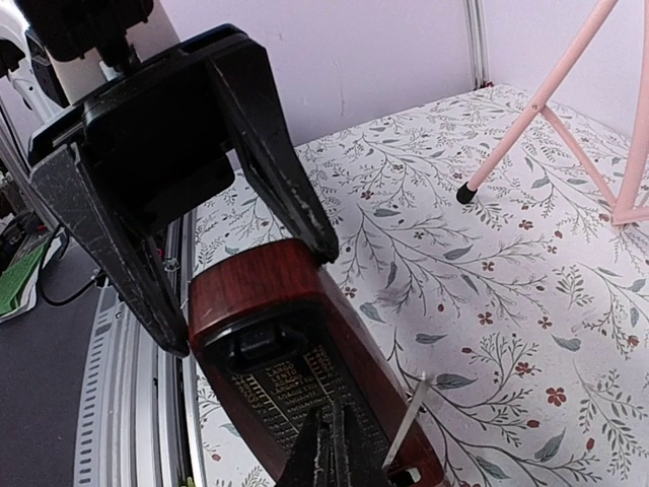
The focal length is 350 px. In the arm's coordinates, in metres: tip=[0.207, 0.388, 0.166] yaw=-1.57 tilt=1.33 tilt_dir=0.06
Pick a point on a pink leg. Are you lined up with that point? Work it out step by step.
Pink leg: at (575, 50)
Spot straight below the gripper: (332, 421)
Offset right in the image ≈ 0.219 m
Offset up in the image ≈ 0.209 m
Image right, in the arm's axes = (cos(yaw), sin(yaw)) = (cos(-1.57), sin(-1.57)) = (0.001, -1.000)
Image up, in the arm's axes = (-sin(yaw), cos(yaw)) = (1.000, 0.001)
Move = offset right × image right + offset up × image up = 0.219 × (0.001, -1.000) + 0.209 × (1.000, 0.001) = (0.209, -0.219) m
New position = tip + move = (0.207, 0.388) + (0.209, -0.219) = (0.416, 0.169) m
Length of the move = √(0.209² + (-0.219)²) = 0.303 m
Lined up (within 0.02 m)? 0.303 ≥ 0.02, so no
